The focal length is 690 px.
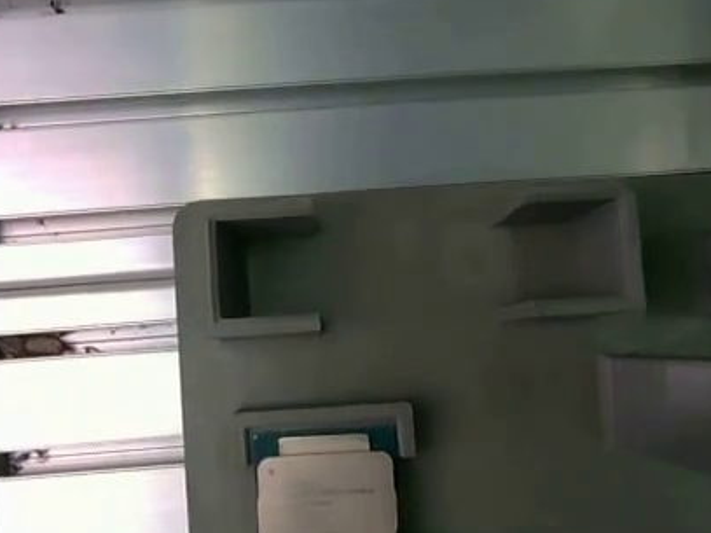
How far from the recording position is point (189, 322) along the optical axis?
23.0 cm

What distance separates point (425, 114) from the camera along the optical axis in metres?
0.25

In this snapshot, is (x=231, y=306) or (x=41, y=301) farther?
(x=41, y=301)

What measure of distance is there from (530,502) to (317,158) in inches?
5.45

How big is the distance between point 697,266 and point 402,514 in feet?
0.43

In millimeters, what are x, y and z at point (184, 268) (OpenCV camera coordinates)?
(-58, 1, 232)

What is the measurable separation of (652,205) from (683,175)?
1.6 cm

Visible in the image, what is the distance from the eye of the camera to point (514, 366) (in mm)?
234

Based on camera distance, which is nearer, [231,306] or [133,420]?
[231,306]

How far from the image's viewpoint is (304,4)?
0.25m

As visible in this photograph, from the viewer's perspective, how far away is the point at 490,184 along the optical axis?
0.24 metres

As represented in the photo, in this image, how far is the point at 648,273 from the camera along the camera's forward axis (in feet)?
0.79

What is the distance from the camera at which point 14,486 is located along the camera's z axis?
0.23 metres

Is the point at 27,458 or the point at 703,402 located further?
the point at 27,458

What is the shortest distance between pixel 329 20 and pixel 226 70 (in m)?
0.04

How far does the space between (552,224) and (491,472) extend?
0.09 meters

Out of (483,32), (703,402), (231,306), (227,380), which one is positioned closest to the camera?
(703,402)

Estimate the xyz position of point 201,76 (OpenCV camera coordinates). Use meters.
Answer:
(-0.054, -0.066, 0.245)

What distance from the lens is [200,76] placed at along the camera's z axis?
9.63 inches

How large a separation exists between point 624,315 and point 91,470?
0.624 feet

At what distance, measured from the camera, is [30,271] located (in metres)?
0.23

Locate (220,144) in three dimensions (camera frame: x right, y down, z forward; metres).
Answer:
(-0.047, -0.042, 0.242)

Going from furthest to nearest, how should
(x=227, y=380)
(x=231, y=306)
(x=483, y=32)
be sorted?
(x=483, y=32)
(x=227, y=380)
(x=231, y=306)
